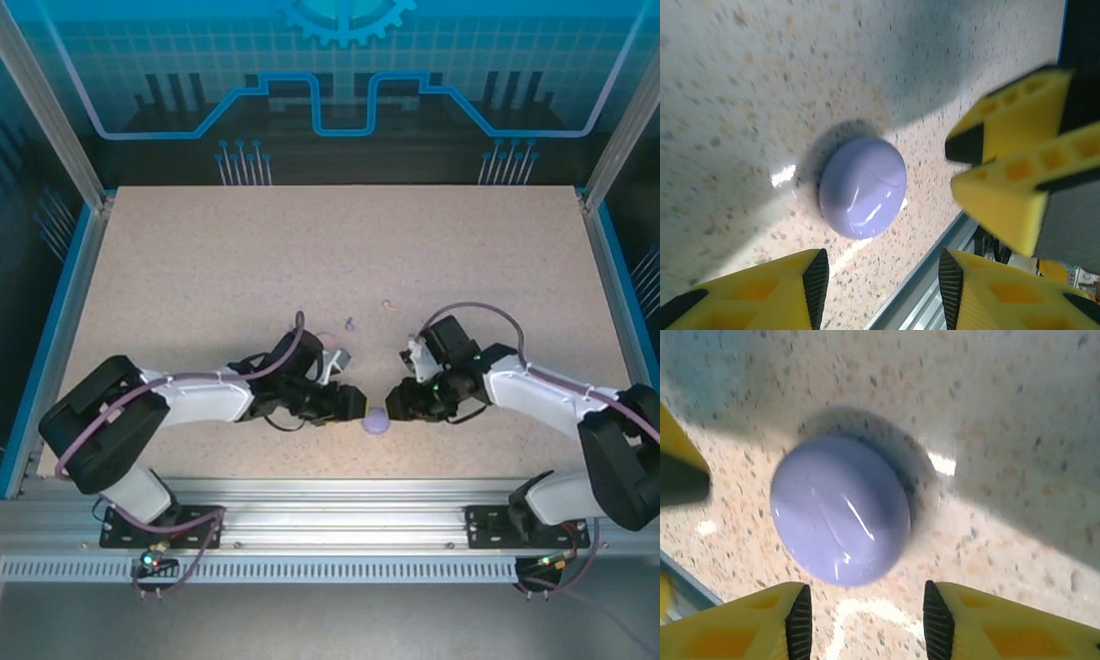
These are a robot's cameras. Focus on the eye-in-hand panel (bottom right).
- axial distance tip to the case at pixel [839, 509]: 3 cm
